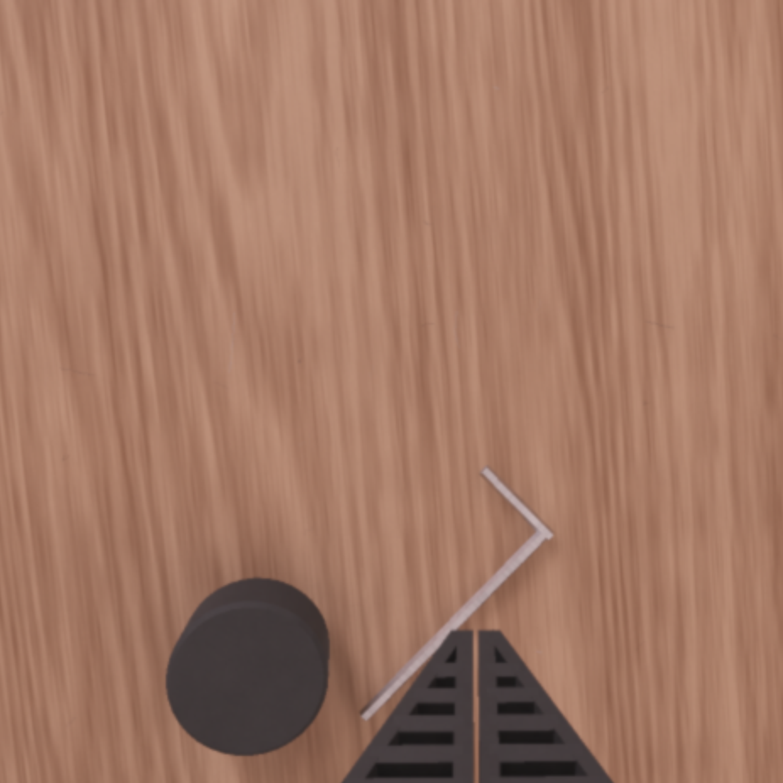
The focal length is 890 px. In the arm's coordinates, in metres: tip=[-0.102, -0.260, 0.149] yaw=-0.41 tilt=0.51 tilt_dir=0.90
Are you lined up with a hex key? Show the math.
Hex key: pixel (479, 597)
Where the gripper would land: (421, 526)
Gap right in the picture ~ 0.015 m
Gap up in the picture ~ -0.020 m
Picture right, in the arm's axes = (cos(yaw), sin(yaw)) = (cos(-0.41), sin(-0.41)) = (0.917, -0.399)
Picture up, in the arm's axes = (-sin(yaw), cos(yaw)) = (0.399, 0.917)
Move = gap right * picture right + gap up * picture up = 0.015 * (0.917, -0.399) + (-0.020) * (0.399, 0.917) = (0.006, -0.024) m
Target = tip + move = (-0.102, -0.260) + (0.006, -0.024) = (-0.096, -0.284) m
Length of the move = sqrt(0.006**2 + (-0.024)**2) = 0.025 m
Lined up (within 0.02 m)? 0.025 >= 0.02, so no
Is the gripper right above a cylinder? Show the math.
Cylinder: pixel (249, 668)
Where the gripper would land: (421, 526)
Gap right in the picture ~ -0.045 m
Gap up in the picture ~ -0.028 m
Picture right, in the arm's axes = (cos(yaw), sin(yaw)) = (cos(-0.41), sin(-0.41)) = (0.917, -0.399)
Picture up, in the arm's axes = (-sin(yaw), cos(yaw)) = (0.399, 0.917)
Move = gap right * picture right + gap up * picture up = -0.045 * (0.917, -0.399) + (-0.028) * (0.399, 0.917) = (-0.052, -0.008) m
Target = tip + move = (-0.102, -0.260) + (-0.052, -0.008) = (-0.154, -0.268) m
Length of the move = sqrt((-0.052)**2 + (-0.008)**2) = 0.053 m
Lined up (within 0.02 m)? 0.053 >= 0.02, so no
